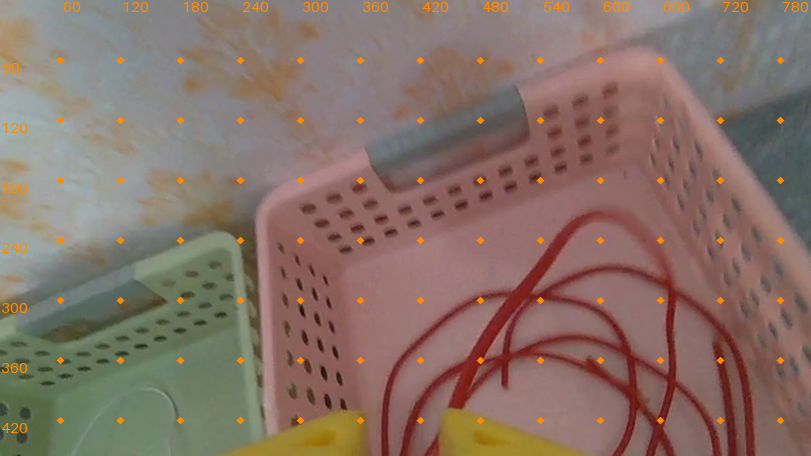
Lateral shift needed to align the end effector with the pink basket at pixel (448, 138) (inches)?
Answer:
0.8 right
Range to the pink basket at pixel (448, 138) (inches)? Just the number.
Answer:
10.8
